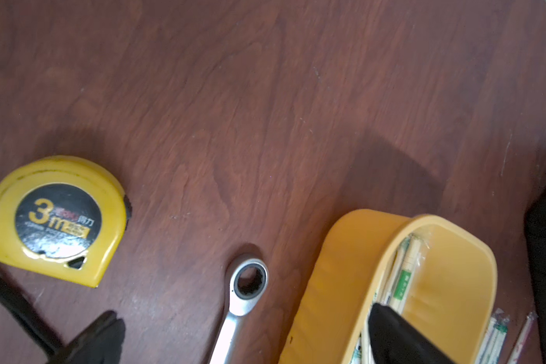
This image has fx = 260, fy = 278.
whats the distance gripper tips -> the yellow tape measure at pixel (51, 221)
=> 10.2 cm
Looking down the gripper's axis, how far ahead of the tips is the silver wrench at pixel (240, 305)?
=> 6.3 cm
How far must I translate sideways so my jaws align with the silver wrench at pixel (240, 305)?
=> 0.8 cm left
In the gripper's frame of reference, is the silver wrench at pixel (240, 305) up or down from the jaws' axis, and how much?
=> 8.2 cm down
